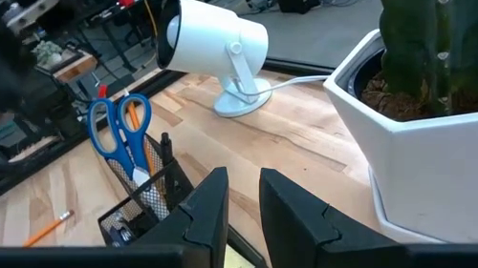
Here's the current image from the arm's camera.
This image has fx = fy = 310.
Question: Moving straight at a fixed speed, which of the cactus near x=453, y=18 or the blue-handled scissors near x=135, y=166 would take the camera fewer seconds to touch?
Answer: the cactus

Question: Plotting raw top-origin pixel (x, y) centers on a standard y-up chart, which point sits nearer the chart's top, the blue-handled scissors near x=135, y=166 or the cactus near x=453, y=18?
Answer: the blue-handled scissors

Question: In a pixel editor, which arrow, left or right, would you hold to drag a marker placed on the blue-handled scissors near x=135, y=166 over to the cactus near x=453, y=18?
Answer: right

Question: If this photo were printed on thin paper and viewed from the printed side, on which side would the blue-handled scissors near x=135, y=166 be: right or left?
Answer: left

